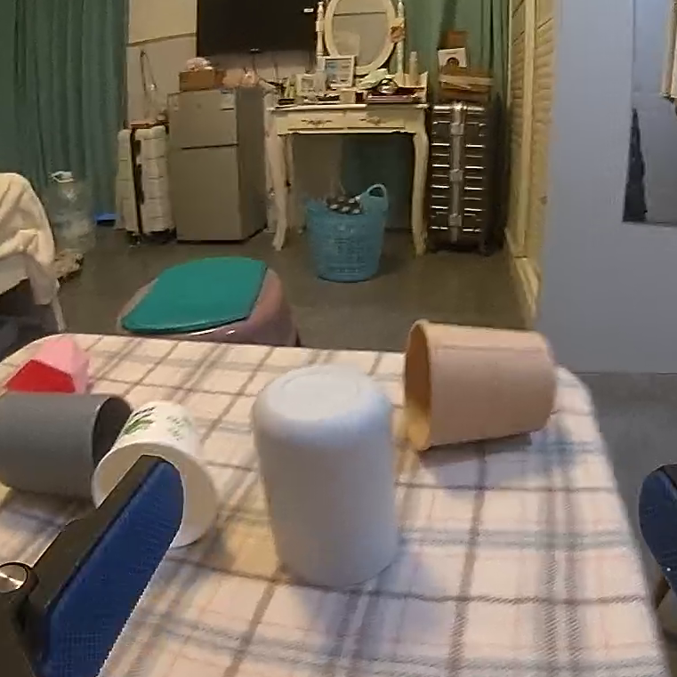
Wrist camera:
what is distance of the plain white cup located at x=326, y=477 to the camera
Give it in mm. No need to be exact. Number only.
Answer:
238
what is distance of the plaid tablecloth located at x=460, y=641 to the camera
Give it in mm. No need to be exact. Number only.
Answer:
227
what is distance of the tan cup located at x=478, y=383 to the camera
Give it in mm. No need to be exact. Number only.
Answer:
345
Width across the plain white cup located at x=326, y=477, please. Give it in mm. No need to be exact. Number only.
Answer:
64
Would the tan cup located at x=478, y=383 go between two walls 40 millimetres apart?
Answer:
No.
